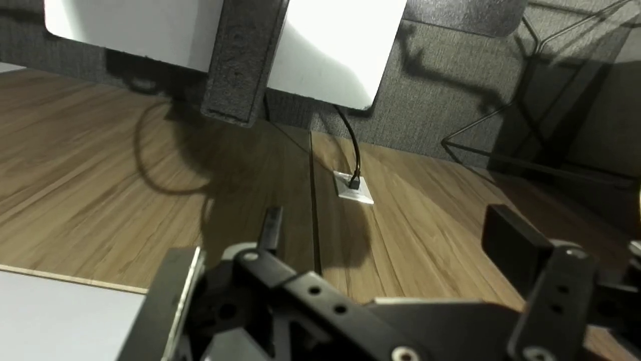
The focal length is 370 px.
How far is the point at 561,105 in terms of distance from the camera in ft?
4.13

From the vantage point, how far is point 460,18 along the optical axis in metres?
0.37

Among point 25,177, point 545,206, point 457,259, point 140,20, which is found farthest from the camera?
point 545,206

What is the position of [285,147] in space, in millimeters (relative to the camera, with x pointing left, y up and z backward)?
(93, 92, -1006)

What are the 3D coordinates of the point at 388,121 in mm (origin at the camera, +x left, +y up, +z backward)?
(-238, 204, -1261)

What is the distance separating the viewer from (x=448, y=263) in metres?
0.67

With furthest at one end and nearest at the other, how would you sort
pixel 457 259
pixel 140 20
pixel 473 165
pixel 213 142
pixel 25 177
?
pixel 473 165 > pixel 213 142 > pixel 457 259 > pixel 25 177 > pixel 140 20

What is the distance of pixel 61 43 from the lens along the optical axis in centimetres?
104.8

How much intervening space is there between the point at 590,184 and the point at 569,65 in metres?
0.40

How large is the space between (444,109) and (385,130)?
8.31 inches

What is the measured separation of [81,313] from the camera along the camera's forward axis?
374 mm

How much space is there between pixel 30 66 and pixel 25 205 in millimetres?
810

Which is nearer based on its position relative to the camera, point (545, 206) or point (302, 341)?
point (302, 341)

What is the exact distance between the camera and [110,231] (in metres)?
0.50

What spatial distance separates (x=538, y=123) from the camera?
1.28 m

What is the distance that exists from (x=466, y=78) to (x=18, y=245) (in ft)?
4.02

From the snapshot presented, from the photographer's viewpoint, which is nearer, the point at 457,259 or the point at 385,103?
the point at 457,259

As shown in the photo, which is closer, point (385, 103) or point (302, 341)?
point (302, 341)

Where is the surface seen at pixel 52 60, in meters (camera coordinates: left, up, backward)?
(0.771, 0.346, -1.063)

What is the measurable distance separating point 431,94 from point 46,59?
1182mm

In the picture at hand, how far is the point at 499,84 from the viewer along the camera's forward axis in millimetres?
1231

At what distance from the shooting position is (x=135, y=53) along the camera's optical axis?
0.33 m

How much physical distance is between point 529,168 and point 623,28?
0.51m
